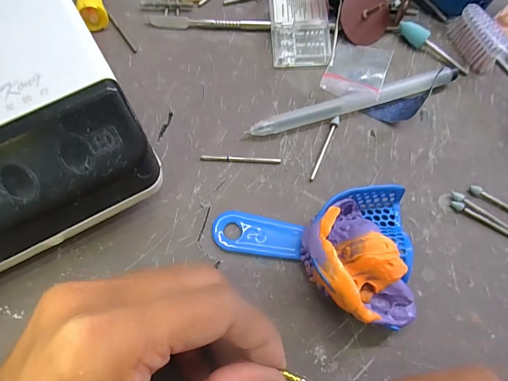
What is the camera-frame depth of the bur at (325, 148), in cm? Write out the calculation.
Edge pixels: (338, 116), (309, 181)
True size parallel to the image plane ≈ 3.9 cm
Apparent size = √((338 − 309)² + (181 − 116)²) = 71 px
Focal length ≈ 350 px
Distance = focal length × true size / apparent size = 350 × 3.9 / 71 = 19.2 cm
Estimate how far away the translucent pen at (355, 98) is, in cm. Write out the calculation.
Edge pixels: (246, 134), (458, 73)
True size parallel to the image plane ≈ 12.6 cm
Apparent size = √((458 − 246)² + (134 − 73)²) = 221 px
Distance = focal length × true size / apparent size = 350 × 12.6 / 221 = 20.0 cm
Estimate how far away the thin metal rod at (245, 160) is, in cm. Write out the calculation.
Edge pixels: (200, 157), (281, 162)
True size parallel to the image plane ≈ 4.5 cm
Apparent size = √((281 − 200)² + (162 − 157)²) = 81 px
Distance = focal length × true size / apparent size = 350 × 4.5 / 81 = 19.4 cm
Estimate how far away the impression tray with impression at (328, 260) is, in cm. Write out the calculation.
Edge pixels: (214, 240), (410, 240)
True size parallel to the image plane ≈ 9.5 cm
Apparent size = 410 − 214 = 196 px
Distance = focal length × true size / apparent size = 350 × 9.5 / 196 = 17.0 cm
